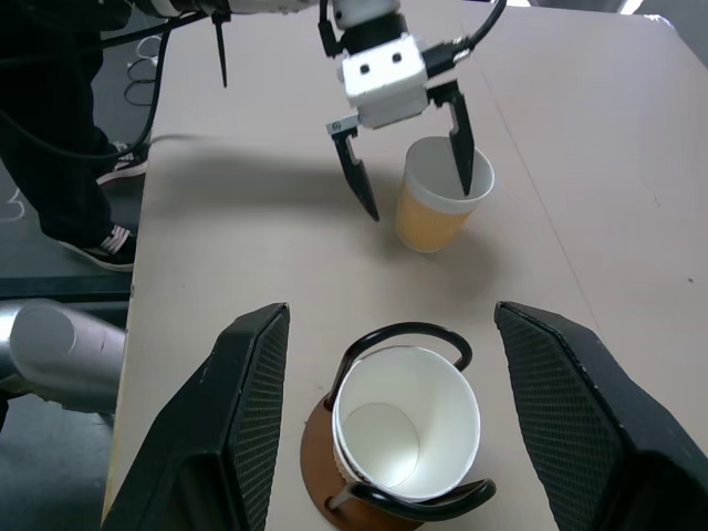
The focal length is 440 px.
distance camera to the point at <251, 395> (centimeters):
7.0
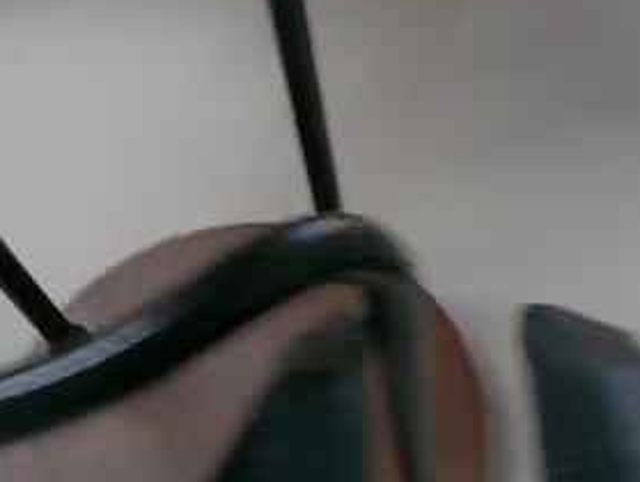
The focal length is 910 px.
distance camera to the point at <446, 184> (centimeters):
22.8
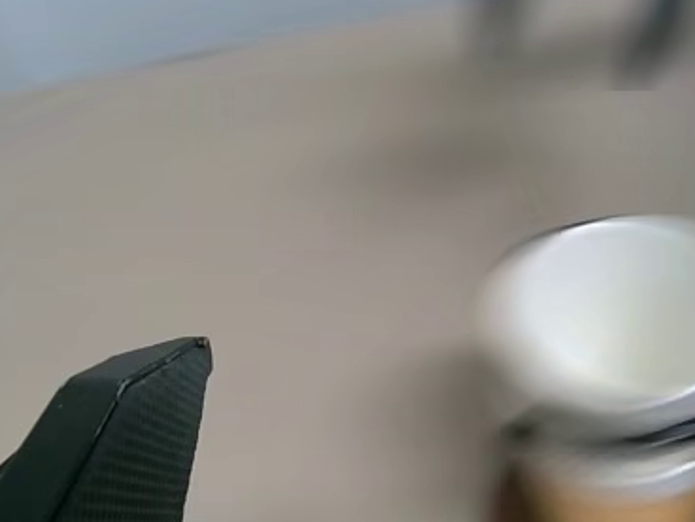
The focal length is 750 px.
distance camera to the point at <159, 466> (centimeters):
8.2
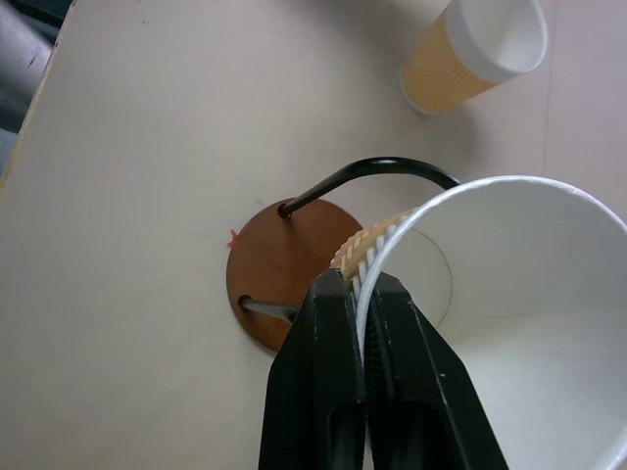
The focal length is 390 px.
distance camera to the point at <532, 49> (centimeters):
25.5
